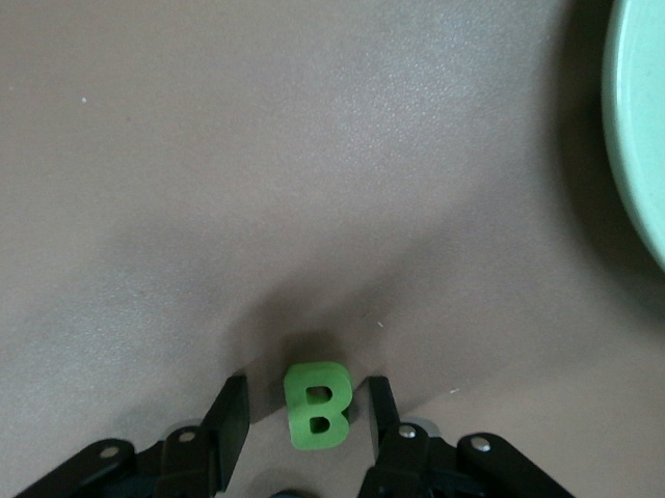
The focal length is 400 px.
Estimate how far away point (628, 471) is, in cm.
16.0
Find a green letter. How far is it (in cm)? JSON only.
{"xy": [317, 388], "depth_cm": 15.0}
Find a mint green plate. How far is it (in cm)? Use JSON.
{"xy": [629, 149], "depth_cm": 11.6}
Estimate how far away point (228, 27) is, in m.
0.14
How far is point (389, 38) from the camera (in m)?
0.14
